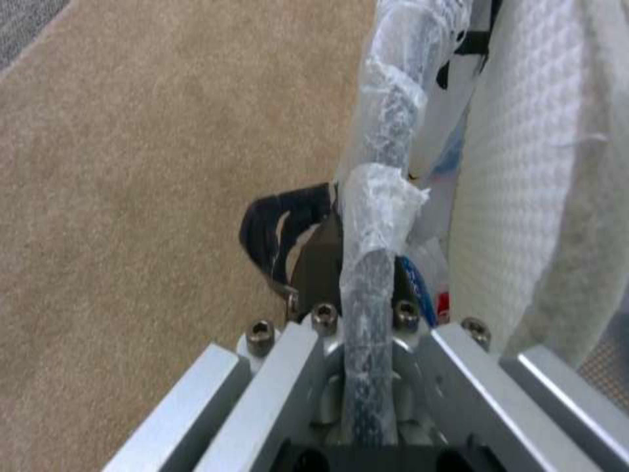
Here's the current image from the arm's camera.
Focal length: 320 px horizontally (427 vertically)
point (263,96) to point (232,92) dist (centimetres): 4
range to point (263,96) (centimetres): 46
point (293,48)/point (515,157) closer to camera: point (515,157)
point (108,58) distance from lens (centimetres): 41
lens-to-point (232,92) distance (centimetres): 45
